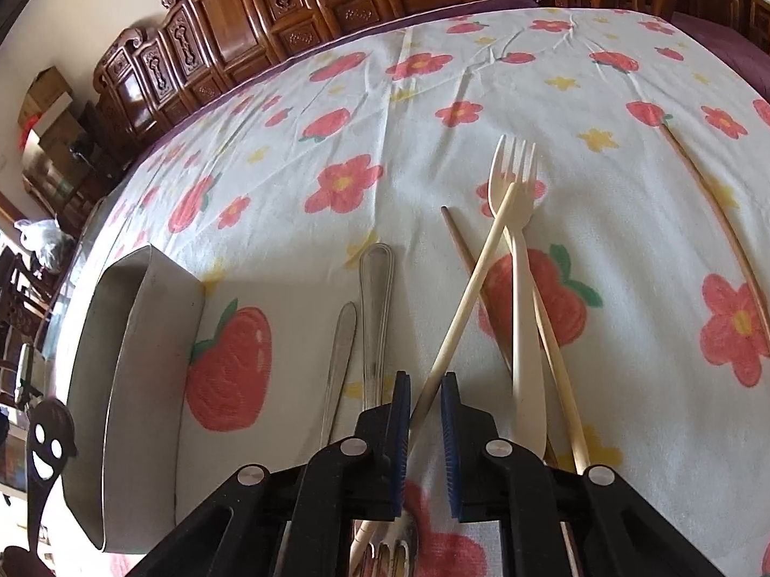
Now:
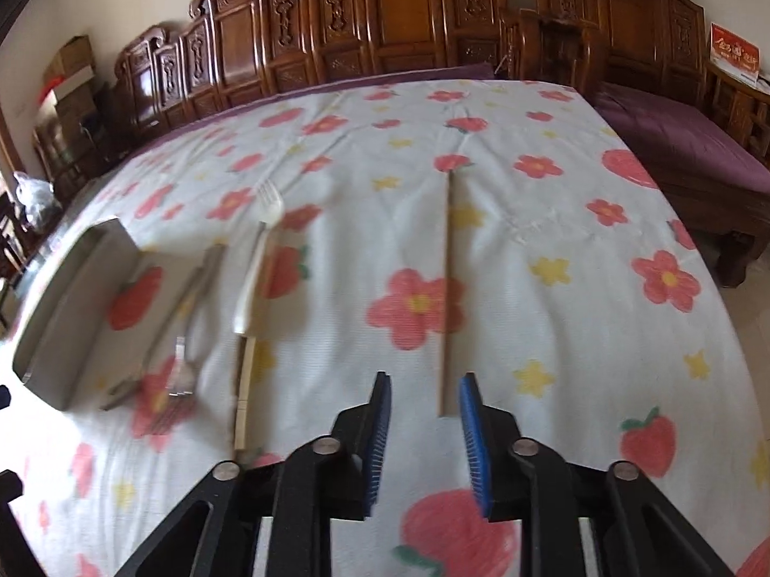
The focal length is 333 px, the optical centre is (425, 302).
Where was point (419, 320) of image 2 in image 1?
[750, 345]
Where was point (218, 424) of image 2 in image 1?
hidden
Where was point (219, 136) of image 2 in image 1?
[254, 105]
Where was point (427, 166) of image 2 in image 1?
[627, 116]
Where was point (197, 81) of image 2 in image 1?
[191, 68]
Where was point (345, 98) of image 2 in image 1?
[417, 34]
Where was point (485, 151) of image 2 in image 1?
[667, 97]
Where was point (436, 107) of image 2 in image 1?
[555, 38]
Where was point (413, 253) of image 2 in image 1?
[706, 250]
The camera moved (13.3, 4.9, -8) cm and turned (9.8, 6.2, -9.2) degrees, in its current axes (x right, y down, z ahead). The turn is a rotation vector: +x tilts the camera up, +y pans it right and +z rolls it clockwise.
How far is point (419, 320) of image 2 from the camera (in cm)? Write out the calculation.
In image 1: (750, 345)
Lens distortion: too large to triangulate
Estimated depth ~ 18.1 cm
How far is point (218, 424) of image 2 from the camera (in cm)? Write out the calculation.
In image 1: hidden, so can't triangulate
Estimated depth ~ 14.9 cm
